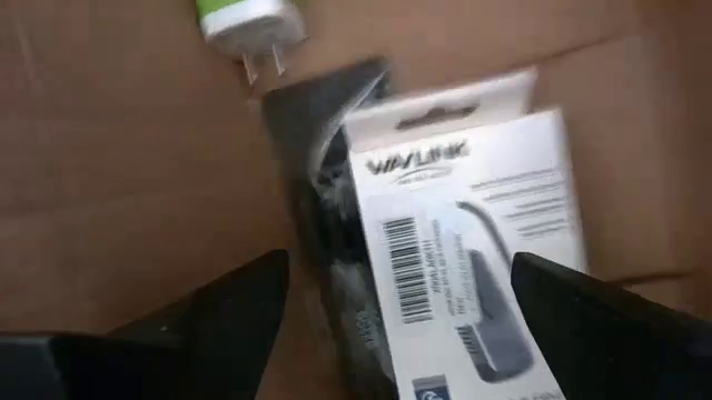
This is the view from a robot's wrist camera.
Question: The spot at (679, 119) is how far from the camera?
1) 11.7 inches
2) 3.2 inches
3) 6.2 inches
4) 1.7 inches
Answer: 3

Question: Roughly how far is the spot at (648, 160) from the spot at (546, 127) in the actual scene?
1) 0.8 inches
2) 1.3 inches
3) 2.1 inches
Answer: 3

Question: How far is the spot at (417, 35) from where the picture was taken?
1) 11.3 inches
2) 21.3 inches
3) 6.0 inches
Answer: 3

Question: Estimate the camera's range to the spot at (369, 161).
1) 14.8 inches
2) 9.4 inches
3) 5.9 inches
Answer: 3

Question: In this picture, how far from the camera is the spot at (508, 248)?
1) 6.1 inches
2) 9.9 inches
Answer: 1

